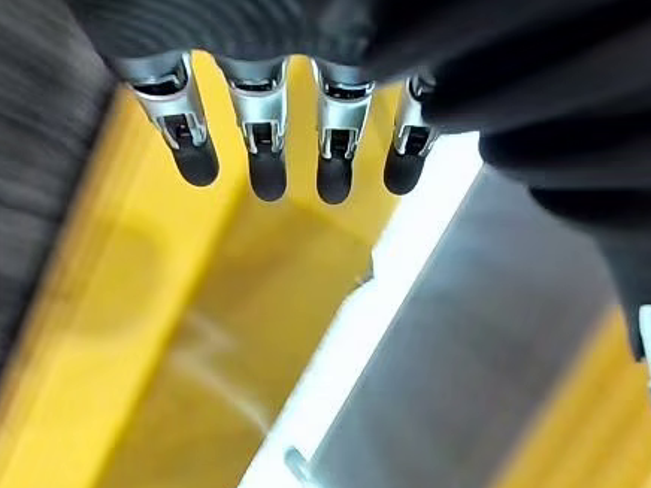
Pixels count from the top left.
Camera distance of pixel x=229, y=55? Measure in inches. Number only.
=> 3.0
How far does the camera sit from pixel x=611, y=382? Measure in inches. Number only.
=> 8.6
Need depth of pixel x=356, y=60 from the camera. Measure in inches. Number only.
=> 2.7
I need to know which of pixel x=605, y=436 and pixel x=206, y=9 is farther from the camera.
=> pixel x=605, y=436
